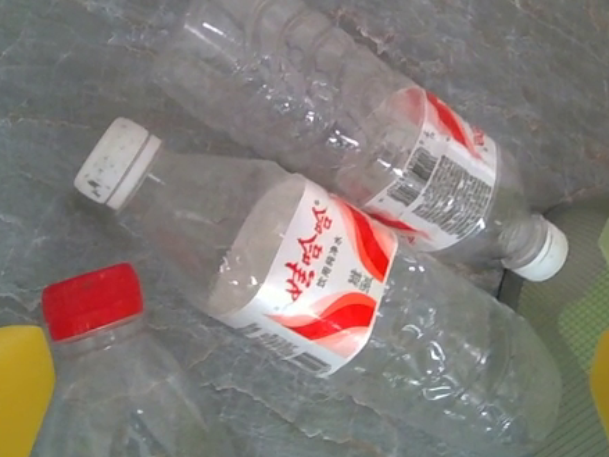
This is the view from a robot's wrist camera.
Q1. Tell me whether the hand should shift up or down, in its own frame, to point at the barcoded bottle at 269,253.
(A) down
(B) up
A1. A

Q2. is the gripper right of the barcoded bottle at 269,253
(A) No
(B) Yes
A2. B

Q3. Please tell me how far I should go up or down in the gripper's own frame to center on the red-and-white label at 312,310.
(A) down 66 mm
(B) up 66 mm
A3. A

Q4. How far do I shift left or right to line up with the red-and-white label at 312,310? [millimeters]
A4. left 3 mm

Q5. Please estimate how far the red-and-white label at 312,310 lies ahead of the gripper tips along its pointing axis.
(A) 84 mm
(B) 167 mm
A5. A

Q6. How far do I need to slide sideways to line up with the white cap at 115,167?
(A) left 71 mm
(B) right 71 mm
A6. A

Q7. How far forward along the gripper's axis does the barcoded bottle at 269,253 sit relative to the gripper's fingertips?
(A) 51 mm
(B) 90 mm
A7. B

